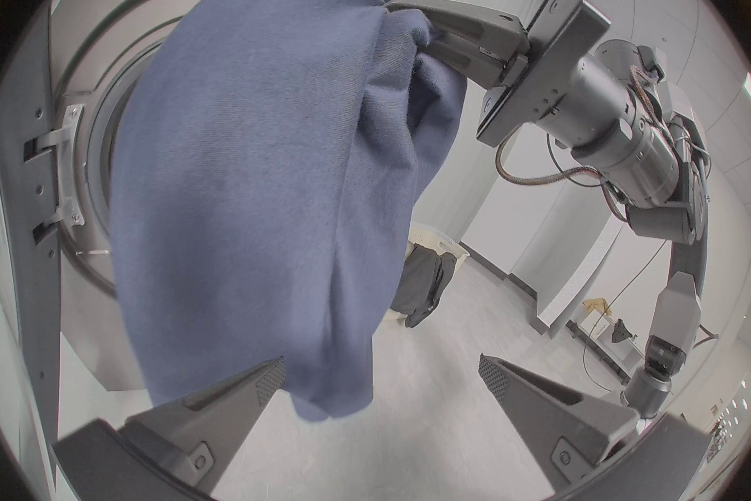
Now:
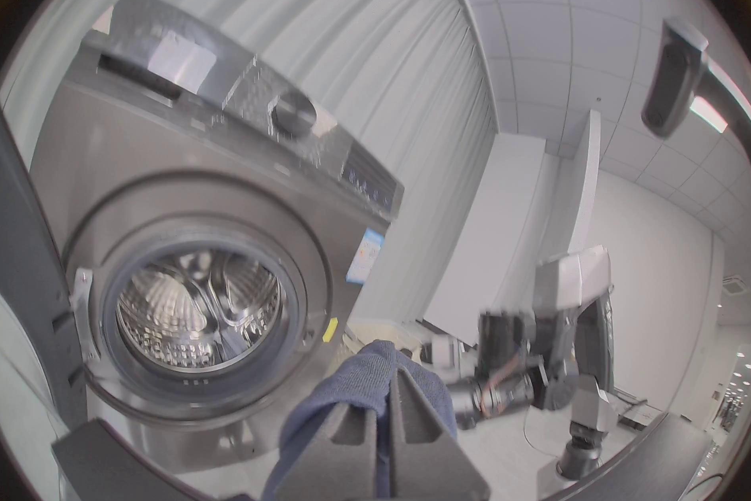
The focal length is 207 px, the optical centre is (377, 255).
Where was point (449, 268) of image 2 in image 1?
[494, 190]
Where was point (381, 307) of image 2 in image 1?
[421, 222]
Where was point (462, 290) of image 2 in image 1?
[505, 216]
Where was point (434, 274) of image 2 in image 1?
[478, 194]
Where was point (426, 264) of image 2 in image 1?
[471, 181]
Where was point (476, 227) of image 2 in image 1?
[528, 149]
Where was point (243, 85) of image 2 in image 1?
out of view
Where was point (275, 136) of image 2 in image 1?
out of view
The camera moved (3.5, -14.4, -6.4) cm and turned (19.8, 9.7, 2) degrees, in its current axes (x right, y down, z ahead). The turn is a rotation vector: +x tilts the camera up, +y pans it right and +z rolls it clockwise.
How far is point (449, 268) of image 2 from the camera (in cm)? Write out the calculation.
Same point in image 1: (494, 190)
Lens distortion: too large to triangulate
Estimated depth ~ 252.3 cm
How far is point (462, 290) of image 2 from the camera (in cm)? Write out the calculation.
Same point in image 1: (505, 216)
Lens distortion: too large to triangulate
Estimated depth ~ 241.7 cm
